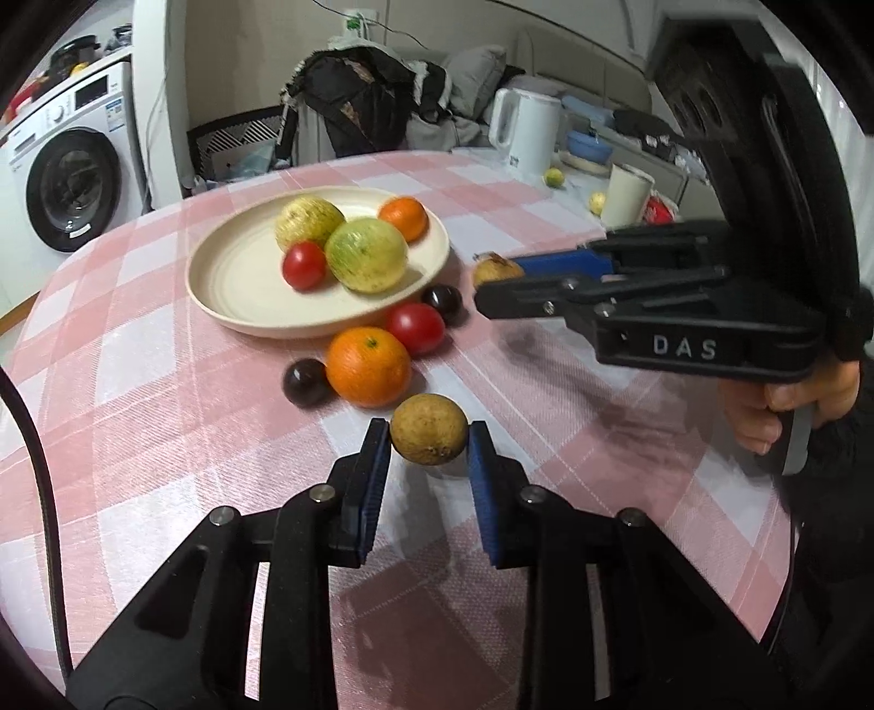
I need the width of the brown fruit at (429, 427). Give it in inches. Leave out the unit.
1.1
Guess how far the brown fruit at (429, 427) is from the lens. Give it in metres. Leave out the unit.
0.112
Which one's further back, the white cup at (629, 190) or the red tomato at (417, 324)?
white cup
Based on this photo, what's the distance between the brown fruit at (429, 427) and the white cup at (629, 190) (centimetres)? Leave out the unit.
62.2
